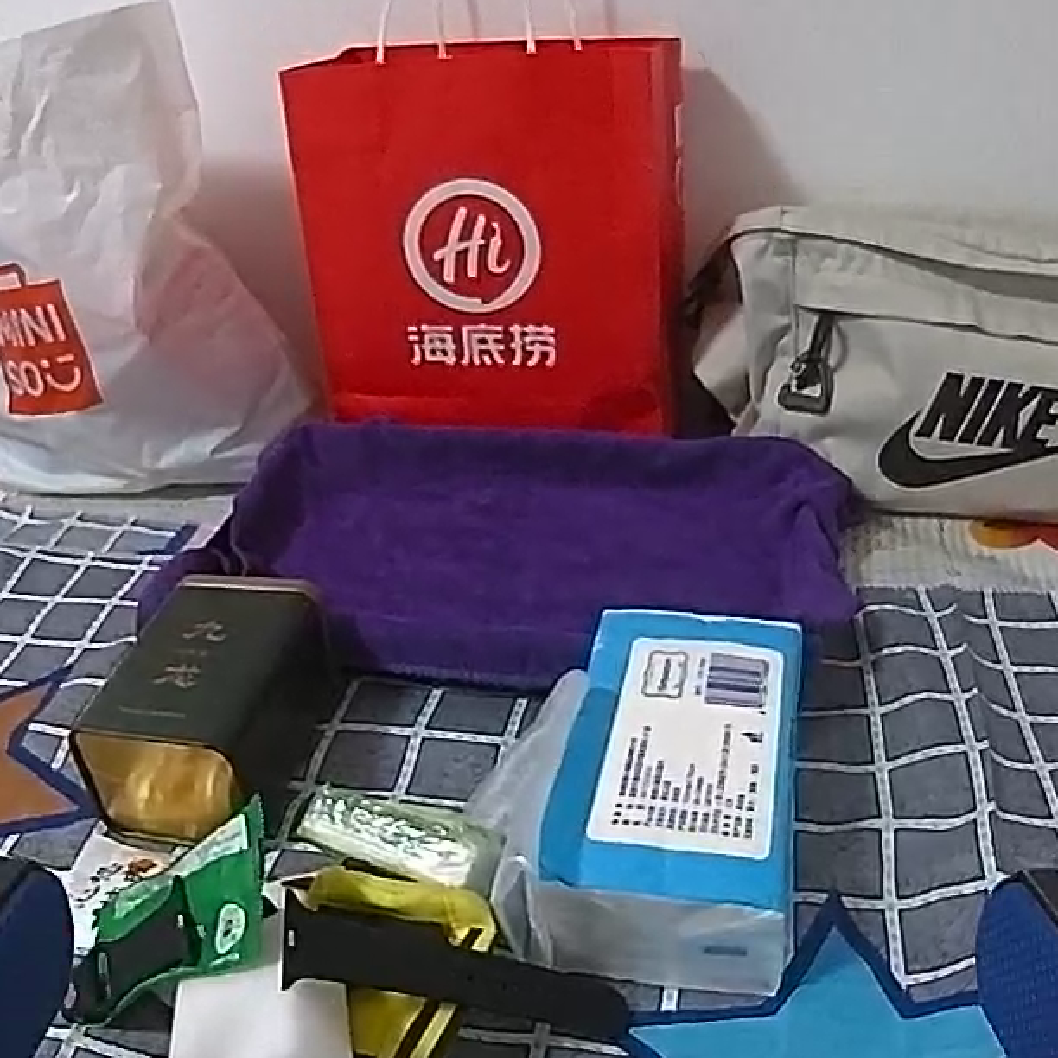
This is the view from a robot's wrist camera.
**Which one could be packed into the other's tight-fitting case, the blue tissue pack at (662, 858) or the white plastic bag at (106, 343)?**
The blue tissue pack

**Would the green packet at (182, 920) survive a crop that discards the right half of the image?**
Yes

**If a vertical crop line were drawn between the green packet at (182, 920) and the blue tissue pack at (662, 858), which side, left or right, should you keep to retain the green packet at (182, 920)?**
Left

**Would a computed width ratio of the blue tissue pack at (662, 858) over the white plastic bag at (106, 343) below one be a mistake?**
No

